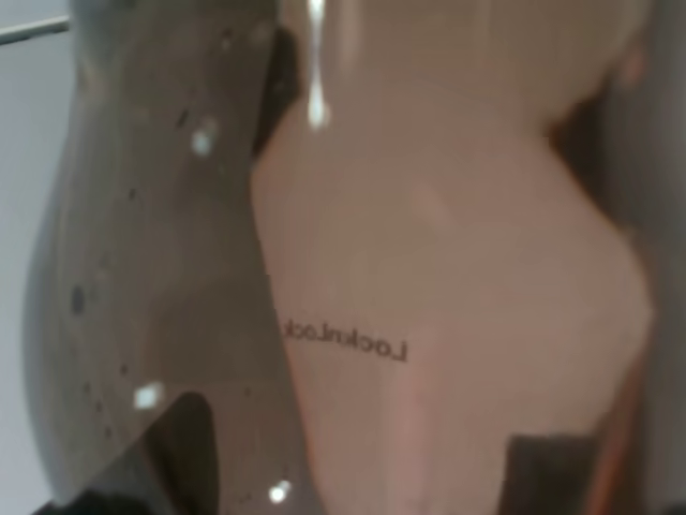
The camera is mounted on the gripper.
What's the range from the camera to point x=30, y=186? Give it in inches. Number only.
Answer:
14.1
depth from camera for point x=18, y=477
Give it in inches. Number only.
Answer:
13.4
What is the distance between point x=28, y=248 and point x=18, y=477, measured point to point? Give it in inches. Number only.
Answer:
4.7
